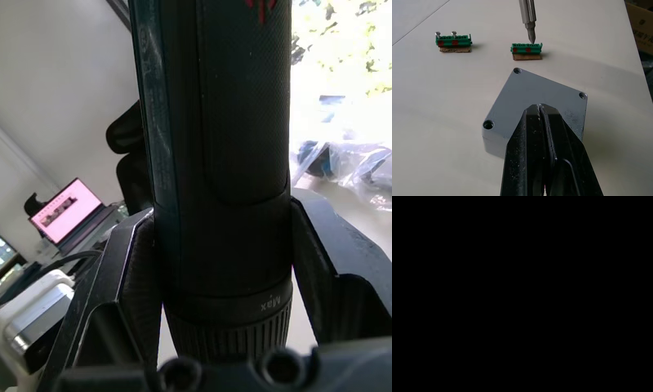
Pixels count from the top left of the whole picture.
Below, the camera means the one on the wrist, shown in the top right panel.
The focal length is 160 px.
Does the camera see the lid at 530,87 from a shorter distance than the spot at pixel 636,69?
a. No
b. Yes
b

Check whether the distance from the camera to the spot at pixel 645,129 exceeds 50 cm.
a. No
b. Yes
a

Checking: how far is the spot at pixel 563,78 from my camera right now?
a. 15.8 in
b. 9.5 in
b

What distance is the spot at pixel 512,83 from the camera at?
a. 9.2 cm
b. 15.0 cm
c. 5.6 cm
b

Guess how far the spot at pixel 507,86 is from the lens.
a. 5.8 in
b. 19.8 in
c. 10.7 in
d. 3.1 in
a

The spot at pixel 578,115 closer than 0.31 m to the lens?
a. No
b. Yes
b

